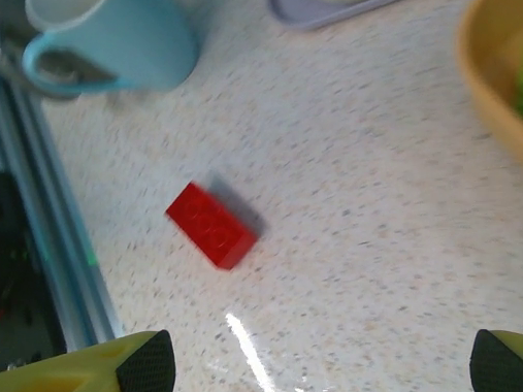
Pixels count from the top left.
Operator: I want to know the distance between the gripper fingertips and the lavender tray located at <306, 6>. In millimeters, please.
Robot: 306 mm
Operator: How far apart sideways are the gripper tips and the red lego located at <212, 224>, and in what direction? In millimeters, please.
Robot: left: 74 mm
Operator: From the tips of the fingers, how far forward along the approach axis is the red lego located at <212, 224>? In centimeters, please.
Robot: 17.8 cm
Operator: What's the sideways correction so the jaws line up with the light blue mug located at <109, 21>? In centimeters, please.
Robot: left: 14.1 cm
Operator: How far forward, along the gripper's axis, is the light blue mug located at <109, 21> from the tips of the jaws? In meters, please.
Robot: 0.225 m
